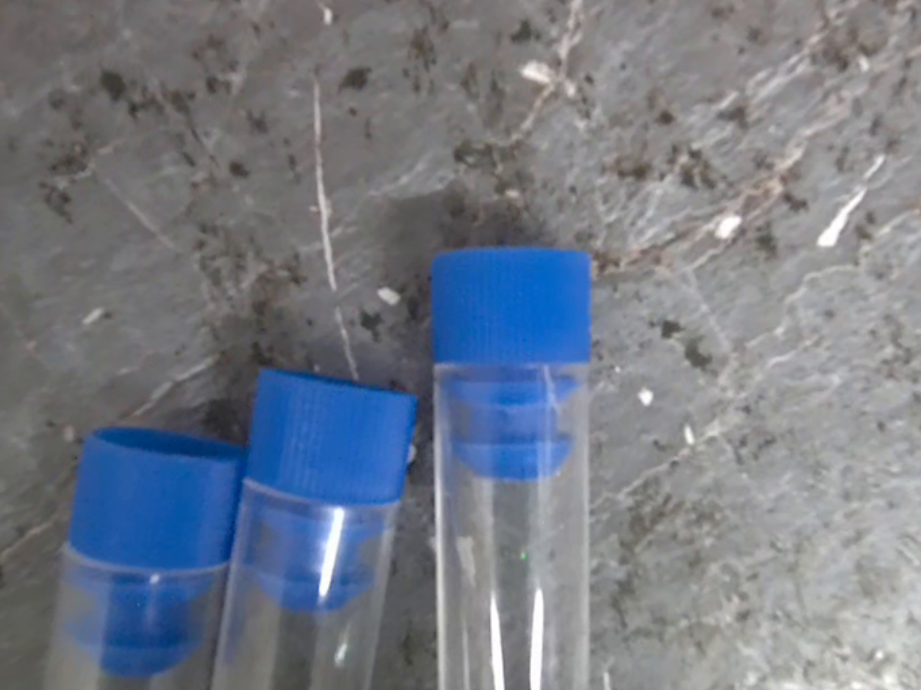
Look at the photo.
how far the blue stopper at <508, 297> from the test tube at <157, 489>
[m] Roughly is fine.
=> 0.04 metres
From this vantage point, how far off is the blue stopper at <508, 297> in m? Roughly is fine.
=> 0.09 metres
How far back from the lens is the test tube at <157, 489> in m? Roughly is fine.
=> 0.09 metres
